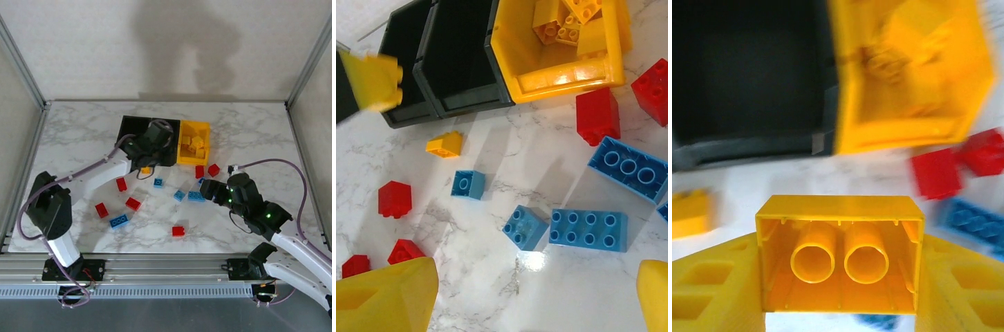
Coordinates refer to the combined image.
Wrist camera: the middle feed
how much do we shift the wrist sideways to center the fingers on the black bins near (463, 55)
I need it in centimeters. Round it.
Left: 11 centimeters
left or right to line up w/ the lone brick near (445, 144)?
Left
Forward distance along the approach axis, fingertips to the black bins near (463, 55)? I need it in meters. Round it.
Roughly 0.35 meters
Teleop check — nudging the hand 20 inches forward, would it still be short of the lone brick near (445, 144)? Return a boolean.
False
